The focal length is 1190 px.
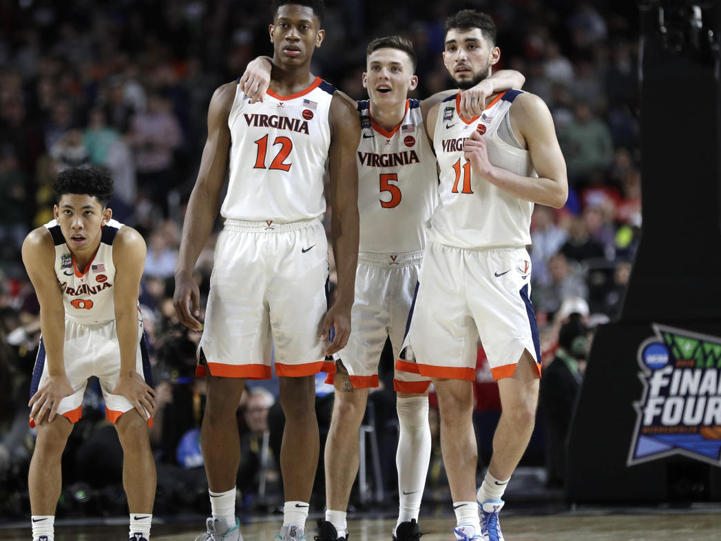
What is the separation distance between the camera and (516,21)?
1683 centimetres

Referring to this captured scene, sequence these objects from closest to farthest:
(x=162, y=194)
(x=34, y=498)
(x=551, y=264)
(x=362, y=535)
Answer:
(x=34, y=498) → (x=362, y=535) → (x=551, y=264) → (x=162, y=194)

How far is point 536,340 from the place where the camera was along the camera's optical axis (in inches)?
220

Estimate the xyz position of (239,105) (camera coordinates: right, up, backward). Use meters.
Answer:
(-0.57, 0.78, -5.63)

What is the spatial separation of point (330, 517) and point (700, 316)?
10.4 feet

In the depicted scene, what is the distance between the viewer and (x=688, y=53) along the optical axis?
7.80m

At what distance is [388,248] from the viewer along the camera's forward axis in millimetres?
5986

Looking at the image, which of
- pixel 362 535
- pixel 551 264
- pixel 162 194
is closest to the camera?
pixel 362 535

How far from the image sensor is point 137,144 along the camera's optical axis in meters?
15.4

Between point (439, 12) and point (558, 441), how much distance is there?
879 cm

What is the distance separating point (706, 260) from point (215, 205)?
3.53 metres

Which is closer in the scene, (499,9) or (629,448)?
(629,448)

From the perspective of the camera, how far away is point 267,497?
9827mm

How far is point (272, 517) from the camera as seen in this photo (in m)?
8.65

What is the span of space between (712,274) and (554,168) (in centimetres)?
259

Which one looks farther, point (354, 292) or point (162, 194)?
point (162, 194)

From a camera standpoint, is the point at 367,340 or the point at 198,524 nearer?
the point at 367,340

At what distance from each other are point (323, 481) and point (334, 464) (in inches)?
137

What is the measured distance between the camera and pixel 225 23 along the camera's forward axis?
57.0 feet

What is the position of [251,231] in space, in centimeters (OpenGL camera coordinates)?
(-51, 18, -556)

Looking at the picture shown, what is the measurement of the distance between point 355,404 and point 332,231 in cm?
86

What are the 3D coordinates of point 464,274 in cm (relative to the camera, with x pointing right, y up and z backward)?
(49, -2, -559)

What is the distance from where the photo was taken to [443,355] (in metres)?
5.57
